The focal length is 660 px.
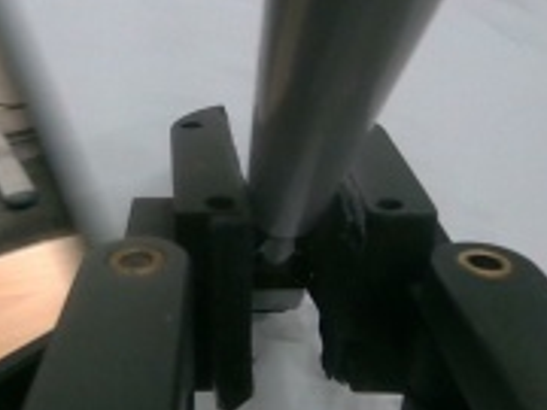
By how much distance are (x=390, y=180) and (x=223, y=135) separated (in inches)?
1.15

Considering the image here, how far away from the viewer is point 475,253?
84 millimetres

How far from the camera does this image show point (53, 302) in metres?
0.354

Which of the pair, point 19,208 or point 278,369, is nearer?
point 278,369

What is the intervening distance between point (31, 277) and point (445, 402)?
1.063ft

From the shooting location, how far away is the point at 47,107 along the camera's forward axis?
0.115 meters

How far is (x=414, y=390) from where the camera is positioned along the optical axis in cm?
8.7

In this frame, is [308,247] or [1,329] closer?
[308,247]

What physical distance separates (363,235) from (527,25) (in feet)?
0.424

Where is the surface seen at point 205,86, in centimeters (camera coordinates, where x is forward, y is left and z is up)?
(13.2, 1.4, 2.3)

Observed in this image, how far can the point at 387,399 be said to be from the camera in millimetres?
132

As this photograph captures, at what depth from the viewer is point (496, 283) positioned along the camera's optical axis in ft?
0.254

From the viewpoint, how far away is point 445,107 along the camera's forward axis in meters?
0.163

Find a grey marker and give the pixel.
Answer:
(360, 31)

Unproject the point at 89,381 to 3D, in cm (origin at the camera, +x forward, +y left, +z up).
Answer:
(5.9, 1.7, -1.6)

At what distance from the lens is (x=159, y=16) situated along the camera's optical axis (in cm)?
13.1

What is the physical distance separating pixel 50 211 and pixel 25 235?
0.093 m

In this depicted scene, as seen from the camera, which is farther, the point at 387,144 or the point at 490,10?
the point at 490,10
